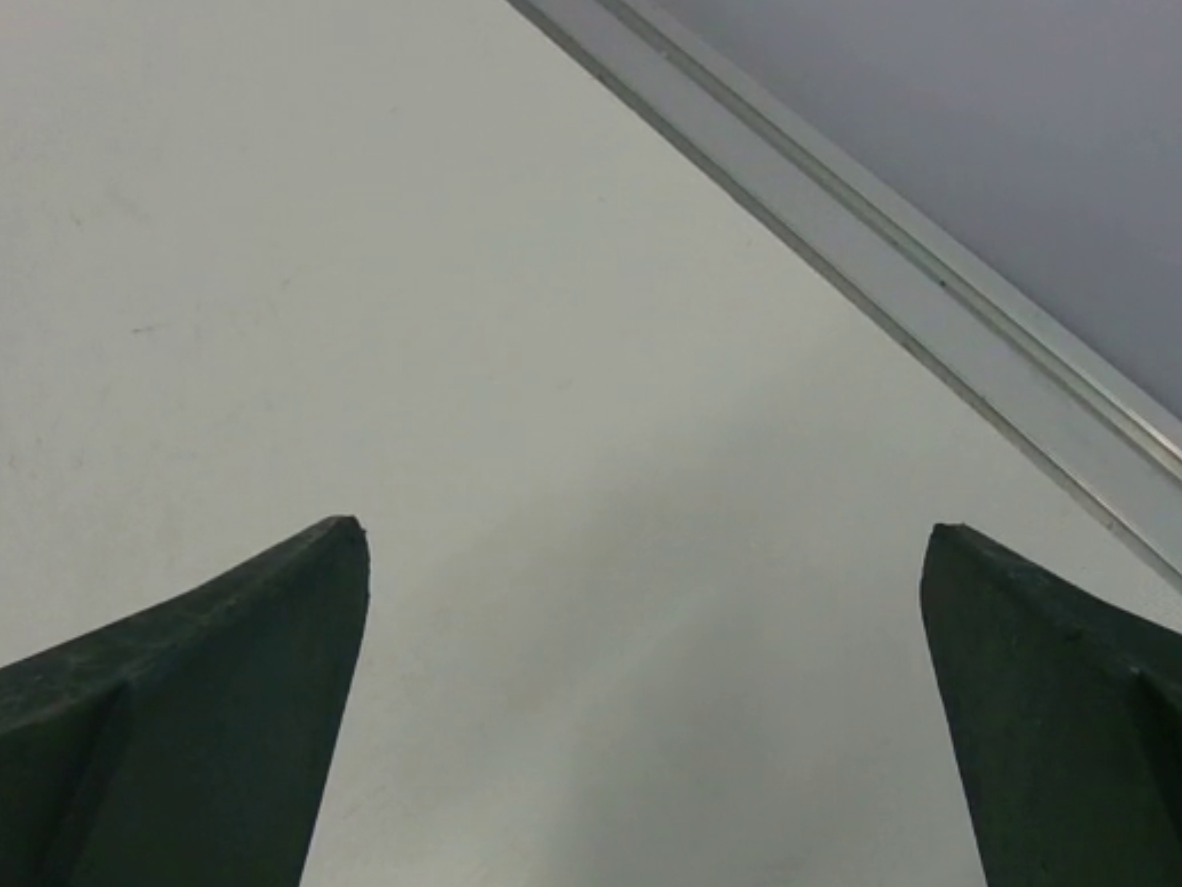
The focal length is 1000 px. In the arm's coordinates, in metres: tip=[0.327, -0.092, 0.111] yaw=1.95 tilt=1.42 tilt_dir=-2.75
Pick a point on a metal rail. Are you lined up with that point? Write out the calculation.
Metal rail: at (984, 307)
Spot straight below the gripper: (675, 727)
Error right in the image ≈ 0.102 m
Error up in the image ≈ 0.139 m
Image right, in the arm's axes = (cos(yaw), sin(yaw)) = (cos(1.95), sin(1.95)) = (-0.370, 0.929)
Image up, in the arm's axes = (-sin(yaw), cos(yaw)) = (-0.929, -0.370)
Move = error right · image right + error up · image up = 0.102 · (-0.370, 0.929) + 0.139 · (-0.929, -0.370) = (-0.167, 0.043) m
Target = tip + move = (0.327, -0.092) + (-0.167, 0.043) = (0.160, -0.049) m
Distance to move = √((-0.167)² + 0.043²) = 0.172 m
Lined up (within 0.02 m)? 0.172 ≥ 0.02, so no
